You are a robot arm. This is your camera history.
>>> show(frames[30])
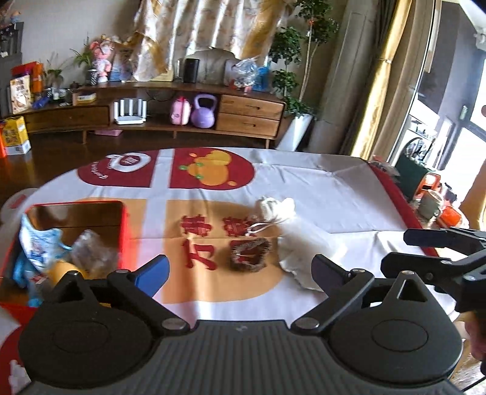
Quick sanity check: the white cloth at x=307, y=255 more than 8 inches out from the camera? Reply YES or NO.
YES

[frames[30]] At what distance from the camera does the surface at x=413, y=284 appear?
The camera is 2.8 inches from the surface at x=413, y=284.

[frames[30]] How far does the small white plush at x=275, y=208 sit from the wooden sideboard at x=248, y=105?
They're about 56.4 inches apart.

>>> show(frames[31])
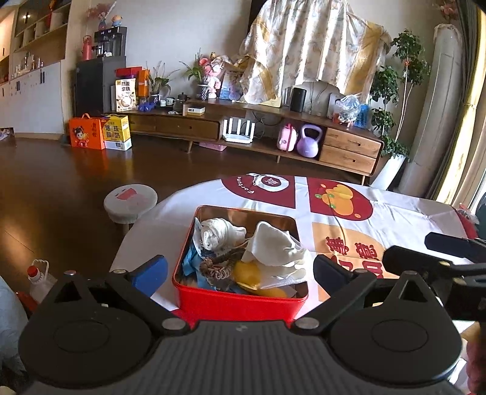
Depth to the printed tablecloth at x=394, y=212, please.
That's 23.8 inches.

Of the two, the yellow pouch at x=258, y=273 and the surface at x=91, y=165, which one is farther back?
My answer is the surface at x=91, y=165.

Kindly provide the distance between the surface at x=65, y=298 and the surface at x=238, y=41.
I get 83.2 inches.

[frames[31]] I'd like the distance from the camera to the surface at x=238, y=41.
That's 63.7 inches.

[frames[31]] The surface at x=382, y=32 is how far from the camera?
Its depth is about 49.5 inches.

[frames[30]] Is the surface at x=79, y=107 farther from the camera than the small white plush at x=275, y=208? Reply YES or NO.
YES

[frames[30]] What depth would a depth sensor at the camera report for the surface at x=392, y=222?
That's 20.5 inches.

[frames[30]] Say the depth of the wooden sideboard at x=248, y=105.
Looks like 64.1 inches.

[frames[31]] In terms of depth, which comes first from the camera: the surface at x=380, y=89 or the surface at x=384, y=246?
Should be the surface at x=384, y=246.

